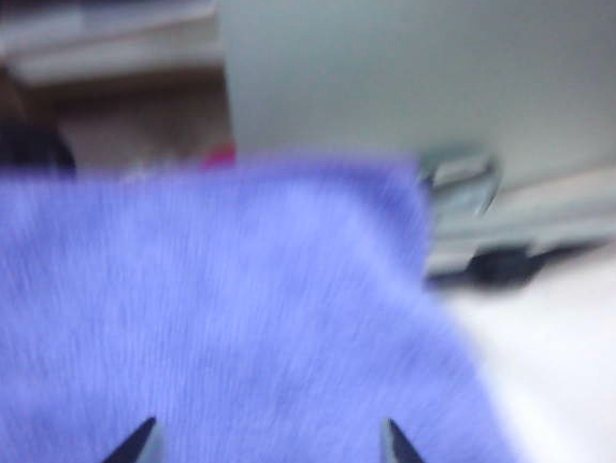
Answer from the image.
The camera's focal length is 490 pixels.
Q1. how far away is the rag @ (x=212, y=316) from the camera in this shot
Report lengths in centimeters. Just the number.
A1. 13.1

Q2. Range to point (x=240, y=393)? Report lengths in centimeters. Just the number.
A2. 12.3

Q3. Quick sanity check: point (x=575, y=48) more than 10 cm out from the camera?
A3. yep

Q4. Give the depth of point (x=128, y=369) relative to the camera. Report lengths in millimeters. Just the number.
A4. 121

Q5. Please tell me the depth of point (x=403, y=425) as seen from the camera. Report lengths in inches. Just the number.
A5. 4.9

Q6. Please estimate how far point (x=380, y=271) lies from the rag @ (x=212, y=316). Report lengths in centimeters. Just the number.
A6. 4.9

